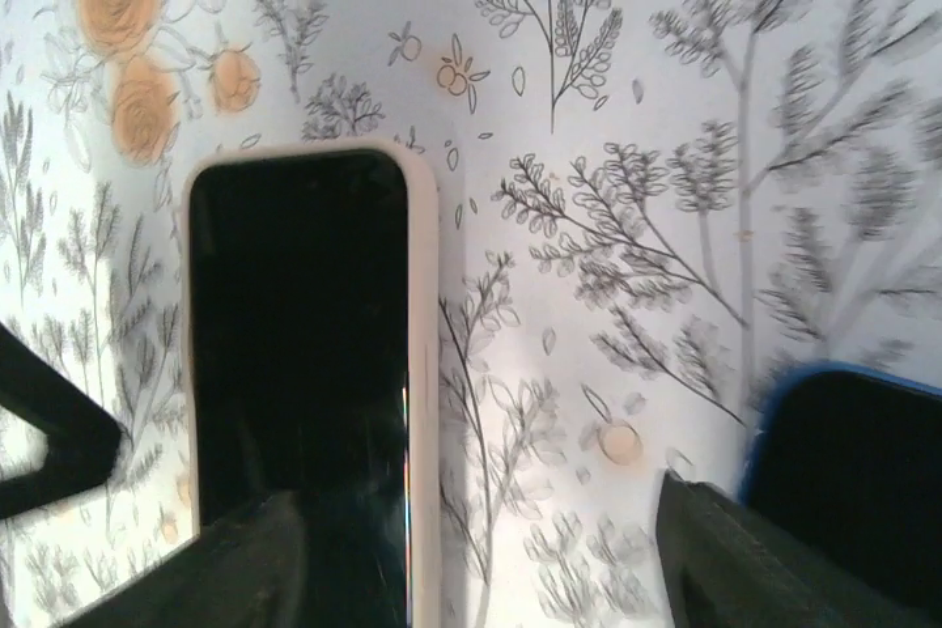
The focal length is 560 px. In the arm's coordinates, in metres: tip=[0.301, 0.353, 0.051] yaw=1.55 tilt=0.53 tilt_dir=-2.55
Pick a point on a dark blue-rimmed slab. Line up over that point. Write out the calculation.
Dark blue-rimmed slab: pixel (890, 497)
Going straight down, the gripper lands at: (547, 457)
Gap right in the picture ~ 0.067 m
Gap up in the picture ~ -0.001 m
Picture right, in the arm's axes = (cos(yaw), sin(yaw)) = (cos(1.55), sin(1.55)) = (0.021, 1.000)
Picture up, in the arm's axes = (-sin(yaw), cos(yaw)) = (-1.000, 0.021)
Move = gap right * picture right + gap up * picture up = 0.067 * (0.021, 1.000) + (-0.001) * (-1.000, 0.021) = (0.002, 0.067) m
Goal = tip + move = (0.301, 0.353) + (0.002, 0.067) = (0.303, 0.420) m
Distance to move = sqrt(0.002**2 + 0.067**2) = 0.067 m
Lined up to begin with (within 0.02 m)? 0.067 >= 0.02, so no
